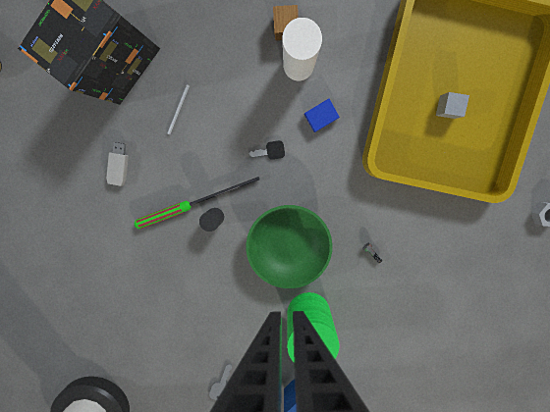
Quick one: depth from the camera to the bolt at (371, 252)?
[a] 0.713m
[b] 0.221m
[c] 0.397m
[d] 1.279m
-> [c] 0.397m
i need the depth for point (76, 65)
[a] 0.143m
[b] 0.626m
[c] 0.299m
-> [c] 0.299m
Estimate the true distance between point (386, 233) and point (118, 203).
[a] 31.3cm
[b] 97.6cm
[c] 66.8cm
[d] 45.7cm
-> [a] 31.3cm
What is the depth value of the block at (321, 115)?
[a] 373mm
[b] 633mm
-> [a] 373mm
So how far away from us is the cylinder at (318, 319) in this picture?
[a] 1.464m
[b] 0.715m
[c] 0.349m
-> [c] 0.349m
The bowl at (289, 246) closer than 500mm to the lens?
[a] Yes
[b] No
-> [a] Yes
